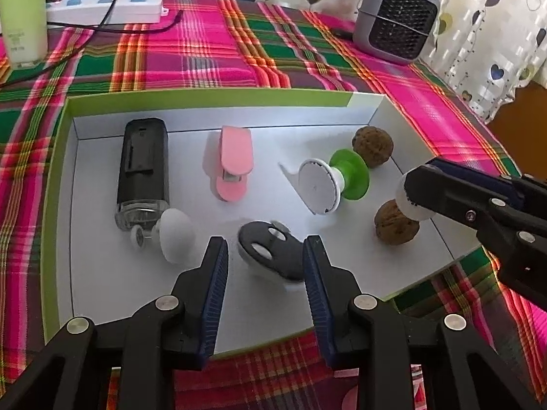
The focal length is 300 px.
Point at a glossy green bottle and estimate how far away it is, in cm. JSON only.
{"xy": [29, 2], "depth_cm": 17.0}
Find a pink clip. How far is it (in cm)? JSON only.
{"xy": [235, 159], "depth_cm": 16.3}
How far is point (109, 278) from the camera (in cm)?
12.3
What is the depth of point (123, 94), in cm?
16.0
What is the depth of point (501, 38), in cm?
61.4
